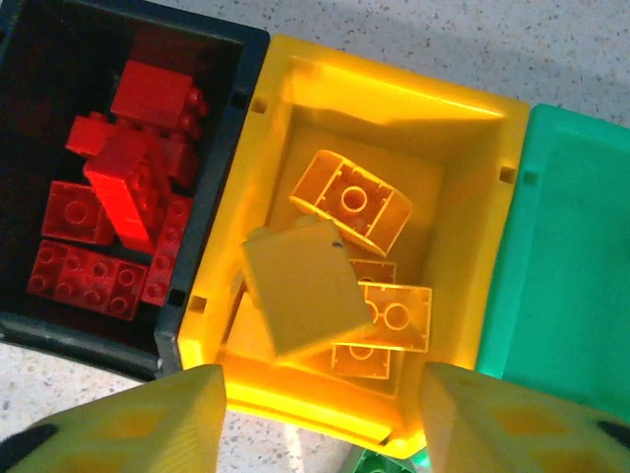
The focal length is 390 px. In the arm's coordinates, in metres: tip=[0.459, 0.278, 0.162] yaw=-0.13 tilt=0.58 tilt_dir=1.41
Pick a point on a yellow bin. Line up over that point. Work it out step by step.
Yellow bin: pixel (394, 99)
Spot straight below the gripper: (317, 327)
Offset right in the image: about 0.036 m
Offset up in the image: about 0.110 m
Image right, in the arm's axes = (cos(yaw), sin(yaw)) = (cos(-0.13), sin(-0.13)) = (0.992, -0.130)
Image up, in the arm's axes = (-sin(yaw), cos(yaw)) = (0.130, 0.992)
Move = offset right * image right + offset up * image up = 0.036 * (0.992, -0.130) + 0.110 * (0.130, 0.992) = (0.050, 0.104) m
New position = tip + move = (0.459, 0.278) + (0.050, 0.104) = (0.509, 0.382) m
Length of the move = sqrt(0.050^2 + 0.104^2) = 0.115 m
Lined up already (within 0.02 m)? 0.115 >= 0.02, so no
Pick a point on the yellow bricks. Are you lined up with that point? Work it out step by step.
Yellow bricks: pixel (305, 286)
Spot straight below the gripper: (317, 327)
Offset right in the image: about -0.004 m
Offset up in the image: about 0.024 m
Image right, in the arm's axes = (cos(yaw), sin(yaw)) = (cos(-0.13), sin(-0.13)) = (0.992, -0.130)
Image up, in the arm's axes = (-sin(yaw), cos(yaw)) = (0.130, 0.992)
Move = offset right * image right + offset up * image up = -0.004 * (0.992, -0.130) + 0.024 * (0.130, 0.992) = (-0.001, 0.024) m
New position = tip + move = (0.459, 0.278) + (-0.001, 0.024) = (0.458, 0.302) m
Length of the move = sqrt((-0.001)^2 + 0.024^2) = 0.024 m
Lined up (within 0.02 m)? 0.024 >= 0.02, so no
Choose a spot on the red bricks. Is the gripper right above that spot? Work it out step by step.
Red bricks: pixel (128, 187)
Spot straight below the gripper: (317, 327)
Offset right in the image: about -0.087 m
Offset up in the image: about 0.070 m
Image right, in the arm's axes = (cos(yaw), sin(yaw)) = (cos(-0.13), sin(-0.13)) = (0.992, -0.130)
Image up, in the arm's axes = (-sin(yaw), cos(yaw)) = (0.130, 0.992)
Move = offset right * image right + offset up * image up = -0.087 * (0.992, -0.130) + 0.070 * (0.130, 0.992) = (-0.077, 0.081) m
New position = tip + move = (0.459, 0.278) + (-0.077, 0.081) = (0.382, 0.359) m
Length of the move = sqrt((-0.077)^2 + 0.081^2) = 0.112 m
Lined up (within 0.02 m)? 0.112 >= 0.02, so no
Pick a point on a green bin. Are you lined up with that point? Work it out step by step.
Green bin: pixel (581, 246)
Spot straight below the gripper: (317, 327)
Offset right in the image: about 0.165 m
Offset up in the image: about 0.047 m
Image right, in the arm's axes = (cos(yaw), sin(yaw)) = (cos(-0.13), sin(-0.13)) = (0.992, -0.130)
Image up, in the arm's axes = (-sin(yaw), cos(yaw)) = (0.130, 0.992)
Move = offset right * image right + offset up * image up = 0.165 * (0.992, -0.130) + 0.047 * (0.130, 0.992) = (0.170, 0.025) m
New position = tip + move = (0.459, 0.278) + (0.170, 0.025) = (0.629, 0.303) m
Length of the move = sqrt(0.170^2 + 0.025^2) = 0.172 m
Lined up (within 0.02 m)? 0.172 >= 0.02, so no
